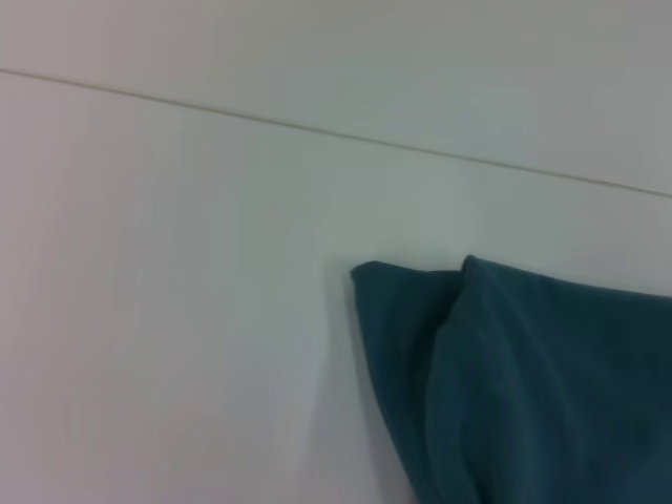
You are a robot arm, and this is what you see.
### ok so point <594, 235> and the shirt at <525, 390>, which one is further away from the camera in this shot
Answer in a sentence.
Point <594, 235> is further away.

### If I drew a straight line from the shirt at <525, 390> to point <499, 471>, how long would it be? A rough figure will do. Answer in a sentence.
I'd say 36 mm.

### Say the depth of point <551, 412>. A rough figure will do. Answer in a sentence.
The depth is 258 mm.

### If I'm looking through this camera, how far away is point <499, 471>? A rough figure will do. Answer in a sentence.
The depth is 243 mm.

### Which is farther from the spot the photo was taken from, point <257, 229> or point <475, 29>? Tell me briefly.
Farther: point <475, 29>

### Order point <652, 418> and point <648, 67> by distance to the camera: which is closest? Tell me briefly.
Going with point <652, 418>.

